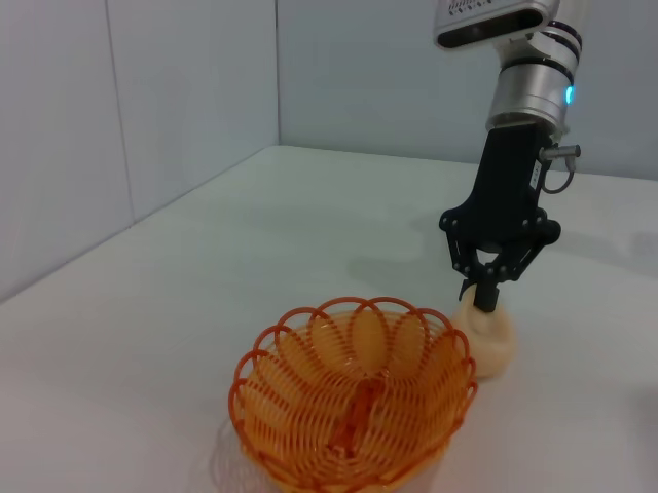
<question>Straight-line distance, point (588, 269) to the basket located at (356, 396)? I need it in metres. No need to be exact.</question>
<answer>around 0.33 m</answer>
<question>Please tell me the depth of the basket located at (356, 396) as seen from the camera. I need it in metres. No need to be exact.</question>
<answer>around 0.40 m</answer>
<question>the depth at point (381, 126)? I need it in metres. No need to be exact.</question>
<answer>around 0.94 m</answer>
